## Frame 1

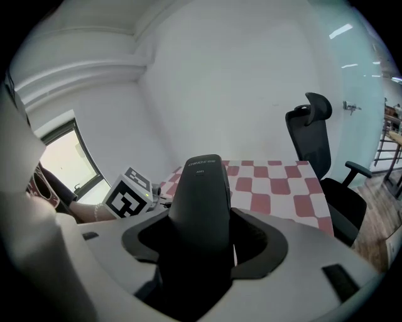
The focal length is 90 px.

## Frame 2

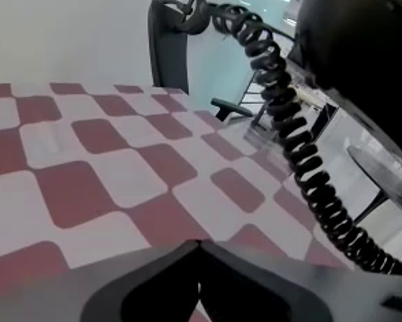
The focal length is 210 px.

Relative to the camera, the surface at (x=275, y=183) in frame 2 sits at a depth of 0.374 meters.
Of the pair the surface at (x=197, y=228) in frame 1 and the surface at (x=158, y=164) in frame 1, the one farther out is the surface at (x=158, y=164) in frame 1.
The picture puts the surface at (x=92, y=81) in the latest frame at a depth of 0.910 meters.
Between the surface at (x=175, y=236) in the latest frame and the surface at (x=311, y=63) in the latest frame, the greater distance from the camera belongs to the surface at (x=175, y=236) in the latest frame.
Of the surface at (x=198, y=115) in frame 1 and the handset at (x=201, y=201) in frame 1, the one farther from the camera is the surface at (x=198, y=115) in frame 1.
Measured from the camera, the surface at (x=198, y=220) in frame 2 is 0.240 meters away.
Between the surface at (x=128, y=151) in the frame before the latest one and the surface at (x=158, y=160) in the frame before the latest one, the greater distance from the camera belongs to the surface at (x=158, y=160) in the frame before the latest one.
